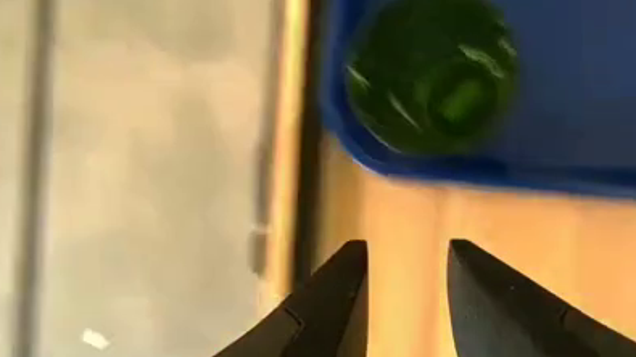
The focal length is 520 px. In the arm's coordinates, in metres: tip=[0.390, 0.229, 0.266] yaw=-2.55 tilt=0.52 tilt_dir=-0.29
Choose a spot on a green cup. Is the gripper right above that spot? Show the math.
Green cup: pixel (432, 60)
Where the gripper would land: (516, 218)
Gap right in the picture ≈ -0.034 m
Gap up in the picture ≈ 0.088 m
Picture right, in the arm's axes = (cos(yaw), sin(yaw)) = (cos(-2.55), sin(-2.55)) = (-0.830, -0.558)
Picture up, in the arm's axes = (-sin(yaw), cos(yaw)) = (0.558, -0.830)
Move = gap right × picture right + gap up × picture up = -0.034 × (-0.830, -0.558) + 0.088 × (0.558, -0.830) = (0.077, -0.054) m
Target = tip + move = (0.390, 0.229) + (0.077, -0.054) = (0.467, 0.175) m
Distance to move = √(0.077² + (-0.054)²) = 0.094 m
Lined up (within 0.02 m)? 0.094 ≥ 0.02, so no
